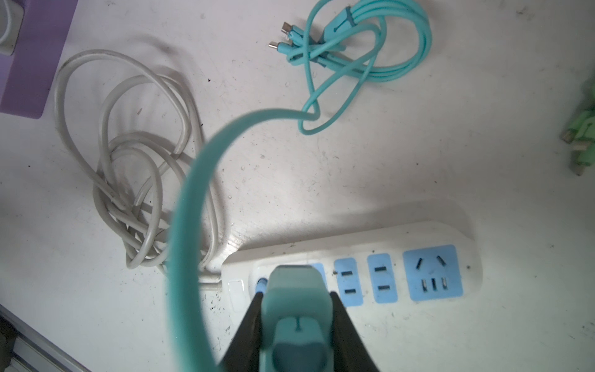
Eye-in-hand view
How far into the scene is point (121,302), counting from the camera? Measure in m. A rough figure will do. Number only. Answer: 0.23
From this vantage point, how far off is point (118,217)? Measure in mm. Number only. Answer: 201
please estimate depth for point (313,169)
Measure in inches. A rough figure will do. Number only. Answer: 7
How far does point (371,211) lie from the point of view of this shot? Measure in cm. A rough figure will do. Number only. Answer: 18
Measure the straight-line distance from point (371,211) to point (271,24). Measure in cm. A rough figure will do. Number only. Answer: 17
